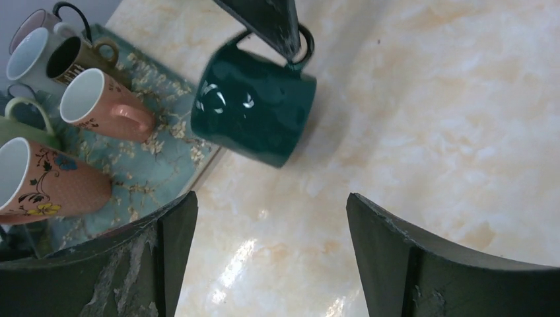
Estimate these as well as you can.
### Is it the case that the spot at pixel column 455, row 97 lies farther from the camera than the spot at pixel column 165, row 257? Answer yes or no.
Yes.

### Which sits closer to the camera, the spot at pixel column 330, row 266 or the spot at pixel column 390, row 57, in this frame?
spot at pixel column 330, row 266

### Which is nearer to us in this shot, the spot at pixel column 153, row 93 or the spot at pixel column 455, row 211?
spot at pixel column 455, row 211

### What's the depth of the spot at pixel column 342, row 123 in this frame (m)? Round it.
0.28

